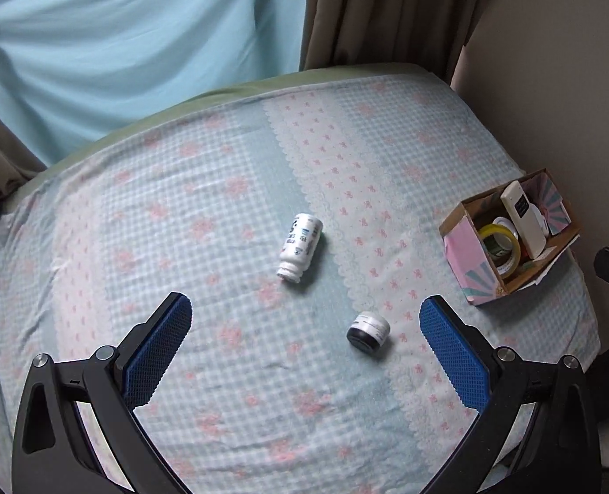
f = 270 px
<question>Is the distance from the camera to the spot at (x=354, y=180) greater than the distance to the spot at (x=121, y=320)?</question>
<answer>Yes.</answer>
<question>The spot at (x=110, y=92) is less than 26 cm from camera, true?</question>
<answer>No.</answer>
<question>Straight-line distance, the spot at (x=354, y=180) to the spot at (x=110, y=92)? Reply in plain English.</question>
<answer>A string stretched from the spot at (x=354, y=180) to the spot at (x=110, y=92) would measure 85.8 cm.</answer>
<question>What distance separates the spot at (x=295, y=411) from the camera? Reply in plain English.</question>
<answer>Seen from the camera, the spot at (x=295, y=411) lies at a depth of 36.0 cm.</answer>
